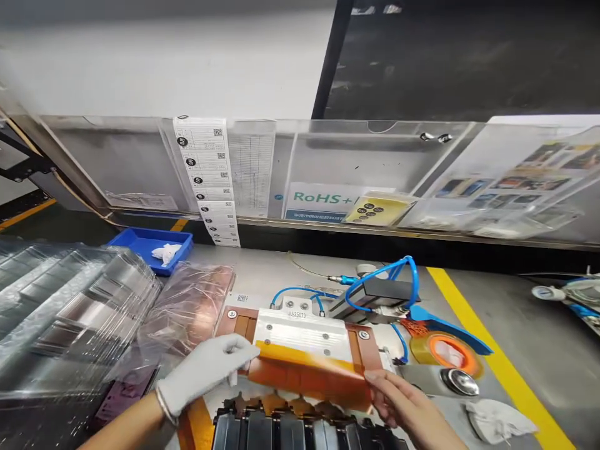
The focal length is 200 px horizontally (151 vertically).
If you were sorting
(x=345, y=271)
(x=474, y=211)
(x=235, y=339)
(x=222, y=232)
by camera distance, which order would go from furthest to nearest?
(x=345, y=271) → (x=222, y=232) → (x=474, y=211) → (x=235, y=339)

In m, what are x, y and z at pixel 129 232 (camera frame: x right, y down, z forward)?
(-0.578, 0.036, 0.559)

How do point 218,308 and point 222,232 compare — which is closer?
point 218,308

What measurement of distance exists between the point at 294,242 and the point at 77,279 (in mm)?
1482

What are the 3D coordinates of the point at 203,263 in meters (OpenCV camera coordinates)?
(-0.290, 0.156, 0.547)

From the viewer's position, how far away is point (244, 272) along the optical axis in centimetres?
58.1

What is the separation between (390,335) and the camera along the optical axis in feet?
1.816

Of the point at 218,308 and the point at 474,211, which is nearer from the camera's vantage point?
the point at 218,308

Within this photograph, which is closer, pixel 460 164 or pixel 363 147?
pixel 363 147

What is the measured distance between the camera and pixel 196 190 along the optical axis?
1.361 ft

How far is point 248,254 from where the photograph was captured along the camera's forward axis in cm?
67.3

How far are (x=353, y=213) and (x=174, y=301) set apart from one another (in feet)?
1.705

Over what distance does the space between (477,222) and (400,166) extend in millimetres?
284

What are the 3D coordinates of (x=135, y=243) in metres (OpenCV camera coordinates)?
(-0.545, 0.085, 0.551)

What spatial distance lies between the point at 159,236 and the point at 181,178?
32.5 cm

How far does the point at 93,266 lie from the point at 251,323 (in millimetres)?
372

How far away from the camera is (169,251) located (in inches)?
19.86

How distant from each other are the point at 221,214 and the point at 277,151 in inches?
9.73

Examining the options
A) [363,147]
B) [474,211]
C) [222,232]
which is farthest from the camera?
[222,232]

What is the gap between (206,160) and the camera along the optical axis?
1.167 ft

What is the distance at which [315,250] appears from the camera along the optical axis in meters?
1.727

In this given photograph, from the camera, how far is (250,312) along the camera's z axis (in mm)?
405

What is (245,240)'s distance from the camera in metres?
1.789
